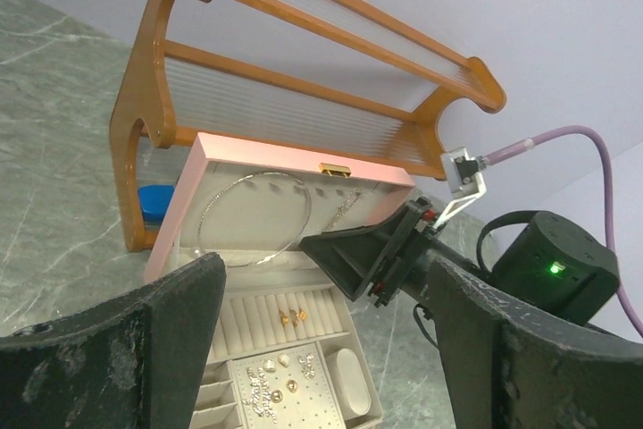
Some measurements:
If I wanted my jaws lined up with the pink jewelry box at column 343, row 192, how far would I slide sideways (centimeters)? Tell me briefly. 0.7 cm right, approximately.
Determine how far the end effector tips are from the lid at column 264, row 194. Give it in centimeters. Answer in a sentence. Distance is 20.6 cm.
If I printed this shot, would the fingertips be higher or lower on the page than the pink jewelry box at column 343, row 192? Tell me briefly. The fingertips are lower in the shot.
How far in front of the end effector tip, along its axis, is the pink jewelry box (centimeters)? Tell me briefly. 18.7 cm in the pointing direction.
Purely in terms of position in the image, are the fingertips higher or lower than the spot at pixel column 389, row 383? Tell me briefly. In the image, the fingertips appear higher than the spot at pixel column 389, row 383.
